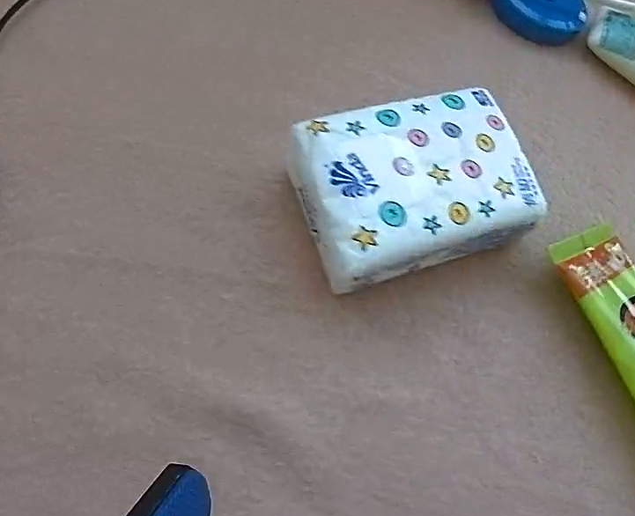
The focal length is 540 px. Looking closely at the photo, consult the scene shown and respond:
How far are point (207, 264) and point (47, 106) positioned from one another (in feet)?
0.332

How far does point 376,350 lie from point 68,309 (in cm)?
10.6

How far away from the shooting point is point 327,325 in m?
0.176

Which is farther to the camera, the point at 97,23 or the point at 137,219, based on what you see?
the point at 97,23

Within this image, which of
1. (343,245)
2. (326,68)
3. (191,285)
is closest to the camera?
(343,245)

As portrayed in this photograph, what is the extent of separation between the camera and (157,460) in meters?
0.156

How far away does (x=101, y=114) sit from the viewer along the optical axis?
0.650 ft

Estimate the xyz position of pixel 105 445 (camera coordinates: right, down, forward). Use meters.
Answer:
(-0.070, 0.056, 0.156)

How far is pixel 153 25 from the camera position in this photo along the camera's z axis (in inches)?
8.51

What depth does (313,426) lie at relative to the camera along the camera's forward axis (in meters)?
0.164

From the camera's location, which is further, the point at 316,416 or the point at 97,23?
the point at 97,23

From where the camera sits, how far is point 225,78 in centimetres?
20.8

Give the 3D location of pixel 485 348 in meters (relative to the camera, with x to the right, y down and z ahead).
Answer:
(0.057, 0.031, 0.177)

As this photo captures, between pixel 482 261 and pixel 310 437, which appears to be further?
pixel 482 261

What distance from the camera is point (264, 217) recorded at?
188 millimetres

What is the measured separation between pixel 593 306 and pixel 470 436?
63 millimetres

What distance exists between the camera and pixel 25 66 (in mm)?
205

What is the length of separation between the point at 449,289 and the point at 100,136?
14.3cm

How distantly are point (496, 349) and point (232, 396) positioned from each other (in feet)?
0.296

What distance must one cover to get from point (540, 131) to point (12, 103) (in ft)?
0.737

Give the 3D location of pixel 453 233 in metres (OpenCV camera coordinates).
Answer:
(0.041, -0.008, 0.162)

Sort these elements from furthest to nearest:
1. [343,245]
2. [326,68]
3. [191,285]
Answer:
1. [326,68]
2. [191,285]
3. [343,245]

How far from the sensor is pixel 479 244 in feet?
0.580
